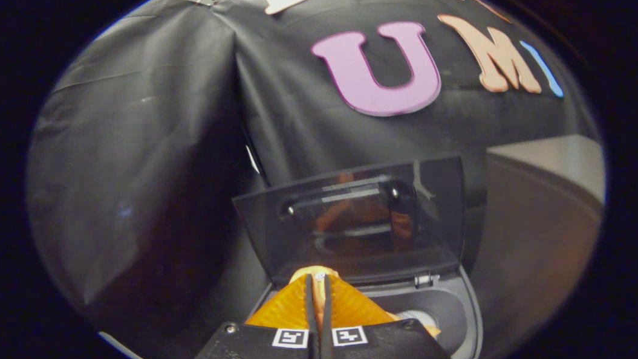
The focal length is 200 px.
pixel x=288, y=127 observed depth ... 51.7 cm
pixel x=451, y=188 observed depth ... 22.2 cm
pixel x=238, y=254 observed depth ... 40.0 cm
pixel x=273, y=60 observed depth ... 45.9 cm
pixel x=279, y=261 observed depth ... 30.8 cm
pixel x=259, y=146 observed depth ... 49.8 cm
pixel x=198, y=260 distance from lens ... 30.9 cm
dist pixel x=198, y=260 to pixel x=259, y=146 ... 34.7 cm
